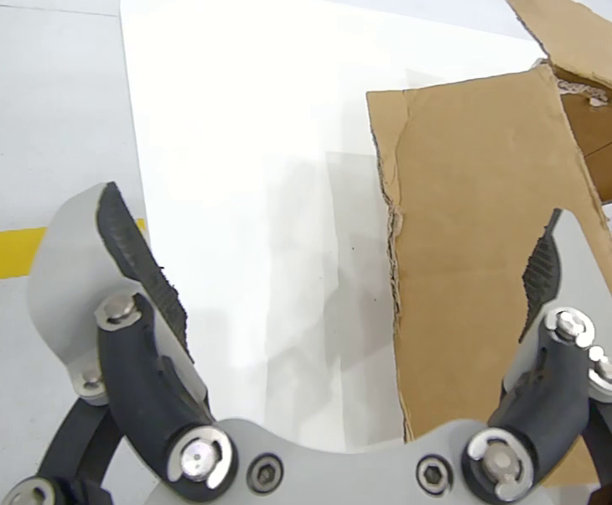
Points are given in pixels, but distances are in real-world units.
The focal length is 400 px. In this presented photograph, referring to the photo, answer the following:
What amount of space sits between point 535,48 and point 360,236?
49.1cm

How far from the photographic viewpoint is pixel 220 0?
0.340 metres

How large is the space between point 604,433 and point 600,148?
13.79 inches

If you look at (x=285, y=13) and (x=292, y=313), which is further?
(x=285, y=13)

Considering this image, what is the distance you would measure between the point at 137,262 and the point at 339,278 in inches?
8.66

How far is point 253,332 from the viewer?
0.893 ft

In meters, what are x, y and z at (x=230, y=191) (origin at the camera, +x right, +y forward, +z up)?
(-0.055, 0.293, 0.044)

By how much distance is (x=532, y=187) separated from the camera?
0.207m

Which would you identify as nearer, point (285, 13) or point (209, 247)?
point (209, 247)

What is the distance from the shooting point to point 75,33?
100.6 centimetres

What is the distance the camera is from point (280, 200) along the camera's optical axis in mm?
308

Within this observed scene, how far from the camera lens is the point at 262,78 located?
33.4 centimetres

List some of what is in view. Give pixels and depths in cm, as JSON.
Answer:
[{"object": "box", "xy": [465, 214], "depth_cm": 21.9}, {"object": "white table", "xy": [231, 80], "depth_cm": 32.2}]

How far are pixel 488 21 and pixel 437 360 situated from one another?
7.122 feet

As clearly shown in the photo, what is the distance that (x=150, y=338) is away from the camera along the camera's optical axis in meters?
0.084

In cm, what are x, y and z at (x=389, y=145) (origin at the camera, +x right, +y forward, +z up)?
(5.4, 25.2, 6.9)

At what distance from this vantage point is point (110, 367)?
0.079 meters

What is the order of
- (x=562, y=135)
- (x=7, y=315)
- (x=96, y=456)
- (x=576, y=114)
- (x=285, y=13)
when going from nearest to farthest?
1. (x=96, y=456)
2. (x=562, y=135)
3. (x=576, y=114)
4. (x=285, y=13)
5. (x=7, y=315)
